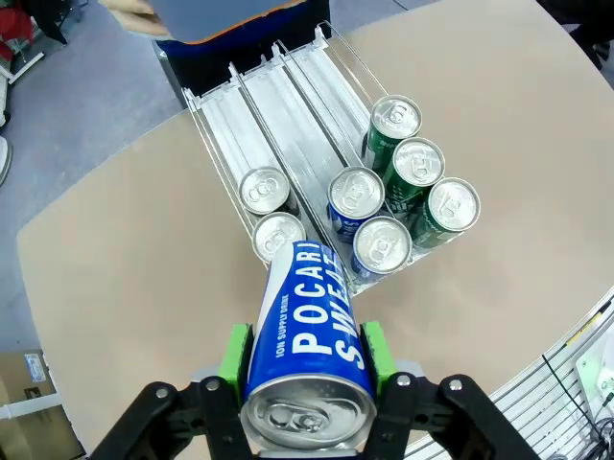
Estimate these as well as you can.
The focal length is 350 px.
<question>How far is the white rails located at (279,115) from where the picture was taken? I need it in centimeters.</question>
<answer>Somewhere near 48.6 cm.</answer>
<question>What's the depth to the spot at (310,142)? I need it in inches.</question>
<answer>That's 18.6 in.</answer>
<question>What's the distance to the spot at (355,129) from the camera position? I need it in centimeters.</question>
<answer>Somewhere near 47.0 cm.</answer>
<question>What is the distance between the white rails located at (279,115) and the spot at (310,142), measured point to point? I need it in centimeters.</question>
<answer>~6.5 cm</answer>
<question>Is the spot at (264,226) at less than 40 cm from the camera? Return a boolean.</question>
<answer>True</answer>
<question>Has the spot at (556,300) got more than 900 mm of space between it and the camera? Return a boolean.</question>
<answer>False</answer>
